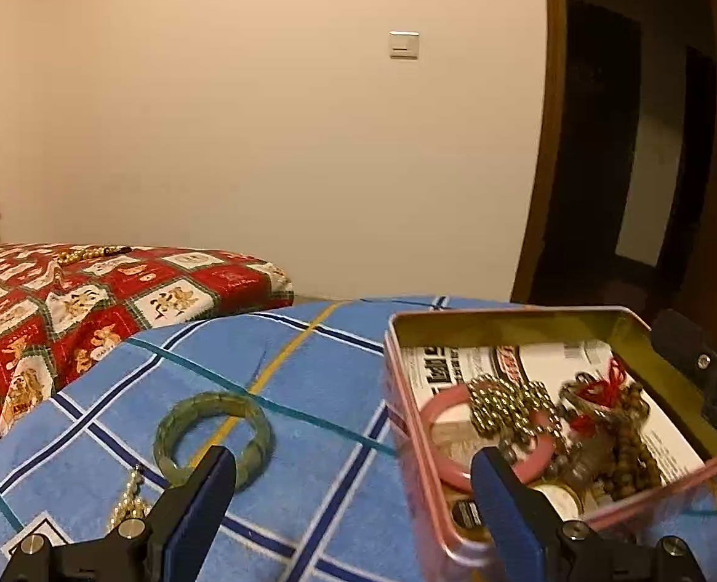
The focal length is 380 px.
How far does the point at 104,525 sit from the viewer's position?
12.4 cm

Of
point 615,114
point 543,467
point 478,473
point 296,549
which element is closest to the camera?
point 478,473

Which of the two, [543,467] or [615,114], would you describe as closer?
[543,467]

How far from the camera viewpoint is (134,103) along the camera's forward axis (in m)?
1.260

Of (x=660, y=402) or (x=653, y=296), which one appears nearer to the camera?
(x=660, y=402)

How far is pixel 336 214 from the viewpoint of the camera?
128.8cm

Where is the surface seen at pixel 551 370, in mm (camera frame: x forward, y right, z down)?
(238, 136, 52)

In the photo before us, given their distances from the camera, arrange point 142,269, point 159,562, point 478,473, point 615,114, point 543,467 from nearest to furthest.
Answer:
point 159,562 → point 478,473 → point 543,467 → point 142,269 → point 615,114

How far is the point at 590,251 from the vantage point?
8.185ft

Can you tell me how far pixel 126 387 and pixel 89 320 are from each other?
0.138 m

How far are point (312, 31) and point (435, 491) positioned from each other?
133.0 centimetres

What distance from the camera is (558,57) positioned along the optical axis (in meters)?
0.879

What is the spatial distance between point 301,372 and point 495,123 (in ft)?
3.573

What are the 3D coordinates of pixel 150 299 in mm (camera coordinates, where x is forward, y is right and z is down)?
(349, -213, 3)

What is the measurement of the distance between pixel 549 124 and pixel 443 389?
1.096 meters

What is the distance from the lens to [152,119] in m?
1.277

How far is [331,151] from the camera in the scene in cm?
120.3

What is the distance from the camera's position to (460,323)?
0.770ft

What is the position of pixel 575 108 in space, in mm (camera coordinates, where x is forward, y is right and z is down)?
(2117, 1486, -1340)

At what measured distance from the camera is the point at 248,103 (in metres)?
1.184

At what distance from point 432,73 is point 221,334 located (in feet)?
3.589

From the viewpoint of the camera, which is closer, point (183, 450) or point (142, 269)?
point (183, 450)

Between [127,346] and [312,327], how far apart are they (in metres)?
0.142
